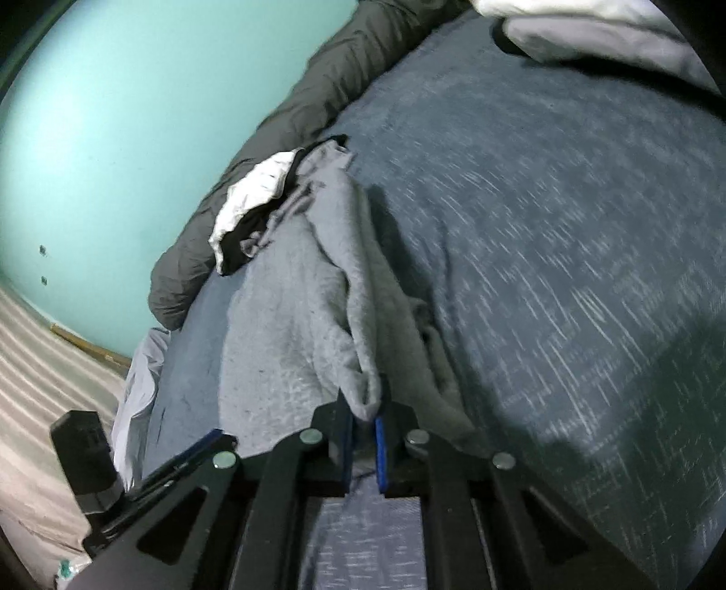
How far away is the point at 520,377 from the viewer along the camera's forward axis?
0.115m

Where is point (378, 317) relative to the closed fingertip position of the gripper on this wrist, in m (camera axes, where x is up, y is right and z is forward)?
(0.033, 0.008, 0.024)

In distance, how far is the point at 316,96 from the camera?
0.624 meters

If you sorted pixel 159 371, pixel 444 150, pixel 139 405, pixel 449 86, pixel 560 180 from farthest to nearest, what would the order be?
pixel 159 371 > pixel 139 405 > pixel 449 86 > pixel 444 150 > pixel 560 180

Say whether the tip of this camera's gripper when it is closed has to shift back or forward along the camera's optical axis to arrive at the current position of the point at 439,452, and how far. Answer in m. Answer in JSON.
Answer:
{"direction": "back", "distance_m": 0.058}

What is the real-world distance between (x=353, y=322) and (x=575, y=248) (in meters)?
0.126

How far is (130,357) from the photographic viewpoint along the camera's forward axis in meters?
1.517

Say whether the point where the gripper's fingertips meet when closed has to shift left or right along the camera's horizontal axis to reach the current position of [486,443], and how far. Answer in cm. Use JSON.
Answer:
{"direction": "right", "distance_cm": 5.9}

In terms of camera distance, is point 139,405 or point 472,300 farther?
point 139,405

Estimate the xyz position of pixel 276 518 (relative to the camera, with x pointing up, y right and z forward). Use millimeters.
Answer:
(-46, -19, 47)

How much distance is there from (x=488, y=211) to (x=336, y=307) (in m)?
0.125

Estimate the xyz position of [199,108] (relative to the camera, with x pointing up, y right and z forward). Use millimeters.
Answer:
(814, -652, 750)

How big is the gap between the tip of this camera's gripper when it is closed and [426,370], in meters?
0.033

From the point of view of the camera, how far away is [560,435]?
8.5cm

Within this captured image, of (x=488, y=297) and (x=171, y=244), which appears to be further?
(x=171, y=244)

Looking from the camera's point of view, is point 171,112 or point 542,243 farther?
point 171,112

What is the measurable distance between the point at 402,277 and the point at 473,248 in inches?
2.37

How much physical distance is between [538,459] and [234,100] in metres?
1.259

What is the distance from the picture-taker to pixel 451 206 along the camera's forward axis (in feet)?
0.662

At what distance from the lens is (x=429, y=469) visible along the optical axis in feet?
0.211

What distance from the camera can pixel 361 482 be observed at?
155mm

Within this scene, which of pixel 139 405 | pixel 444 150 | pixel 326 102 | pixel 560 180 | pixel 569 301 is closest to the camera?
pixel 569 301

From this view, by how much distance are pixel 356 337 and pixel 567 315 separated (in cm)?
10.4

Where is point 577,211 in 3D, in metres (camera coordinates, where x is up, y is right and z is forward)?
(0.057, 0.123, 0.116)

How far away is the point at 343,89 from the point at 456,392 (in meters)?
0.832

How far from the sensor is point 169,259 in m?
0.937

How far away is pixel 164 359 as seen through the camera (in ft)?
3.788
